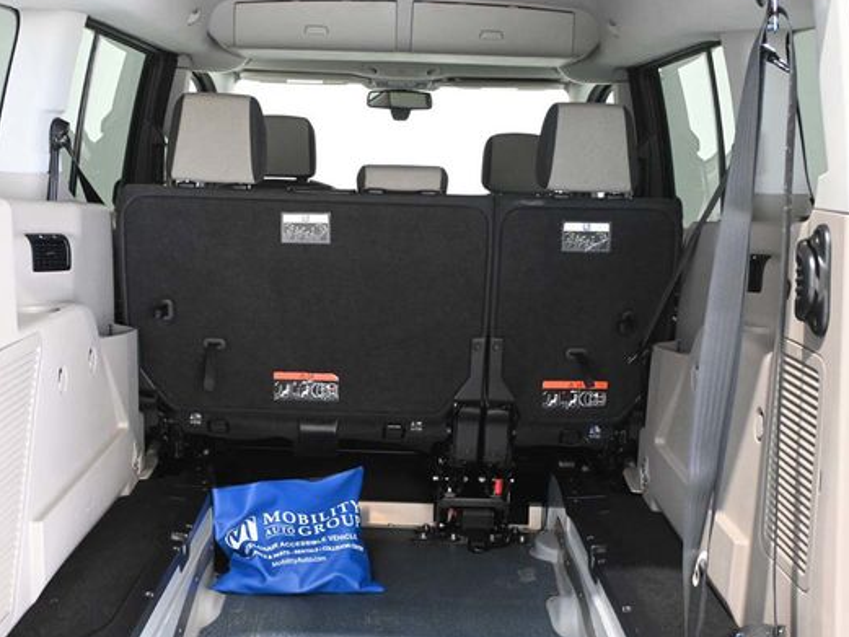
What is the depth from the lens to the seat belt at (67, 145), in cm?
230.0
